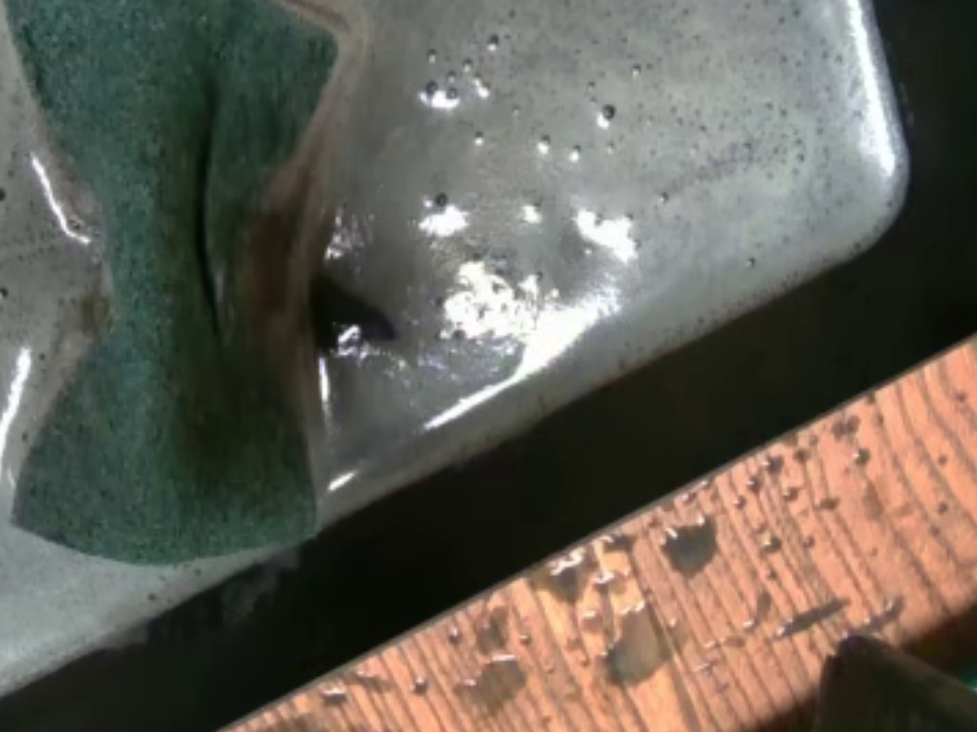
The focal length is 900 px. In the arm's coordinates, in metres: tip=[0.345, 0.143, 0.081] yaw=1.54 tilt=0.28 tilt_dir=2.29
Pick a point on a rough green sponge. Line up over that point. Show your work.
Rough green sponge: pixel (174, 64)
Spot straight below the gripper: (310, 470)
Error right in the picture: about -0.020 m
Error up in the picture: about 0.064 m
Picture right, in the arm's axes = (cos(yaw), sin(yaw)) = (cos(1.54), sin(1.54)) = (0.031, 1.000)
Picture up, in the arm's axes = (-sin(yaw), cos(yaw)) = (-1.000, 0.031)
Move = error right * picture right + error up * picture up = -0.020 * (0.031, 1.000) + 0.064 * (-1.000, 0.031) = (-0.065, -0.018) m
Goal = tip + move = (0.345, 0.143) + (-0.065, -0.018) = (0.280, 0.125) m
Distance to move = sqrt((-0.065)^2 + (-0.018)^2) = 0.067 m
Already lined up (within 0.02 m)? 0.067 >= 0.02, so no
